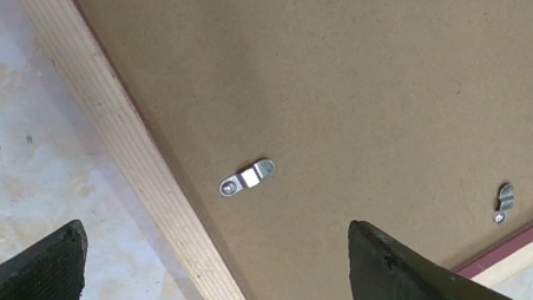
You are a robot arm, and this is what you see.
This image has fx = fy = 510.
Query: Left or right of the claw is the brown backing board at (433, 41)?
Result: That's right.
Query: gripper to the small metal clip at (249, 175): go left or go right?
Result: Easy: right.
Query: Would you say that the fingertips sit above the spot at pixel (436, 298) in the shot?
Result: Yes.
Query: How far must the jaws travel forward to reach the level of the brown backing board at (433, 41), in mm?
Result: 98 mm more.
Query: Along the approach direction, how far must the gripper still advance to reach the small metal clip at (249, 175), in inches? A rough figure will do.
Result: Roughly 2 in ahead of the tips.
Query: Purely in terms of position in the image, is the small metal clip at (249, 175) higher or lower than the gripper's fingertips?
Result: In the image, the small metal clip at (249, 175) appears higher than the gripper's fingertips.
